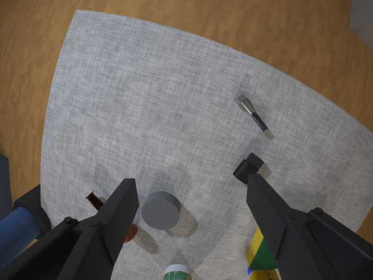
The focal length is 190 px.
A string stretched from the cylinder at (161, 210) to the plug at (248, 167) would measure 12 cm.
Of the spot at (306, 1) and the cylinder at (161, 210), nearest the camera position is the cylinder at (161, 210).
The picture puts the plug at (248, 167) at a depth of 21 cm.
The picture puts the spot at (223, 76) at a depth of 20 cm.
